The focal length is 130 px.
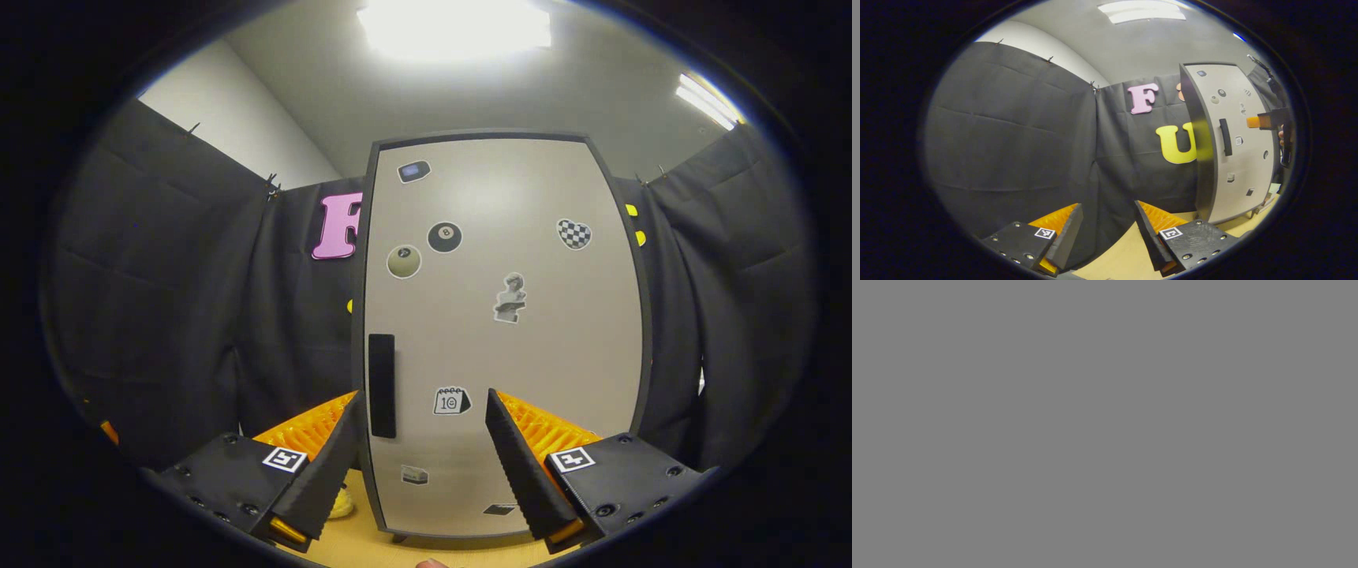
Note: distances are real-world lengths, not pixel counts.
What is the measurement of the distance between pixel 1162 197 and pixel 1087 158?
867 mm

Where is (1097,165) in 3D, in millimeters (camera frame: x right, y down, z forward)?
(-126, 300, 1363)

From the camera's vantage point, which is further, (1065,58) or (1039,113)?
(1065,58)

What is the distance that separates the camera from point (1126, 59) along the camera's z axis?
230.1 cm

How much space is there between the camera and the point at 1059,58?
1.65 meters

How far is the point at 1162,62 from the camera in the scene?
85.69 inches

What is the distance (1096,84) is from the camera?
1723mm

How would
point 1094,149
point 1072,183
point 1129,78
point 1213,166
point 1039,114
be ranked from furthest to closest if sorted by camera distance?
point 1129,78
point 1094,149
point 1072,183
point 1039,114
point 1213,166

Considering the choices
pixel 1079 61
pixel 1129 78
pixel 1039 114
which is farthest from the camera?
pixel 1129 78

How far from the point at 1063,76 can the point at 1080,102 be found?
397mm

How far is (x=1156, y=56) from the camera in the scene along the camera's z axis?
200.3 centimetres

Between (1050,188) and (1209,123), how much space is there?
108.8 cm

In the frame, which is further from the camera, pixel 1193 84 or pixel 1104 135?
pixel 1104 135

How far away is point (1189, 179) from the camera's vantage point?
871 mm

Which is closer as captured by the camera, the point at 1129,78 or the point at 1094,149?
the point at 1094,149

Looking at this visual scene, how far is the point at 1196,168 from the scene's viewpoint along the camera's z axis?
859 millimetres

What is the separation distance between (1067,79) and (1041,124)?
2.300 feet

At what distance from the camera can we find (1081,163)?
1171 mm

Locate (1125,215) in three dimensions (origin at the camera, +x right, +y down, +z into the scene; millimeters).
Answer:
(175, 876, 1082)

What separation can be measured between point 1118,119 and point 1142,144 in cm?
43.8

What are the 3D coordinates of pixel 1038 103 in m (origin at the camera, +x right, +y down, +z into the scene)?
(-0.554, -0.342, 0.824)

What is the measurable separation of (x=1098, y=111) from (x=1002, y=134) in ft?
3.84

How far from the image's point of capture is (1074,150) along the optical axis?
112.0cm
